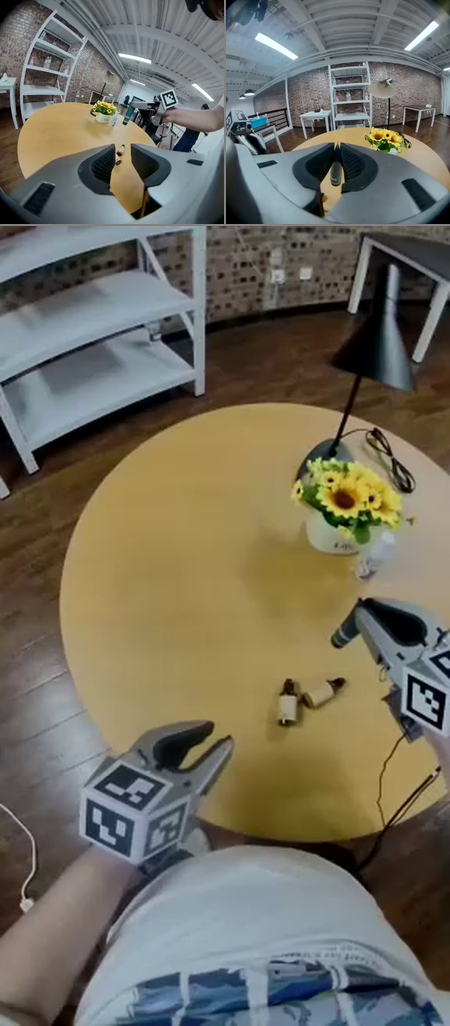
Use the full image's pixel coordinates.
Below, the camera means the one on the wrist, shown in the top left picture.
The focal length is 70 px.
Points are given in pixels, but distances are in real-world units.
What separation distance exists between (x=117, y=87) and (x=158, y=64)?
11.258 feet

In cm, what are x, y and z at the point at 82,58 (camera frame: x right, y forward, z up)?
(-107.6, 184.9, 185.5)

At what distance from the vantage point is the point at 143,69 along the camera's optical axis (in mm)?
3274

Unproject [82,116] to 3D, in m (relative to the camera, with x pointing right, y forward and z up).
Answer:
(-0.255, 0.556, -0.036)

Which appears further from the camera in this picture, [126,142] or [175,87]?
[175,87]

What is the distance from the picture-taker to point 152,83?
4161 millimetres

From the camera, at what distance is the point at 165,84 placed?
2938 millimetres

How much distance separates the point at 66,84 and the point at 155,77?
4233mm

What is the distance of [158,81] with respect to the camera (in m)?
3.067

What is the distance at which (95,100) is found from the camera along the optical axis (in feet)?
12.105

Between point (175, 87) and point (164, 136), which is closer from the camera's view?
point (164, 136)

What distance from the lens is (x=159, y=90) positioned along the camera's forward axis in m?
4.159

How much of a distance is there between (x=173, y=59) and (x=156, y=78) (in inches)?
64.90

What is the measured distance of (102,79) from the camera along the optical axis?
3353 millimetres

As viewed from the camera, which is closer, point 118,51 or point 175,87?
point 118,51

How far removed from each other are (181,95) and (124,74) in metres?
4.367

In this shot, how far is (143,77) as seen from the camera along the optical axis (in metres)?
4.007
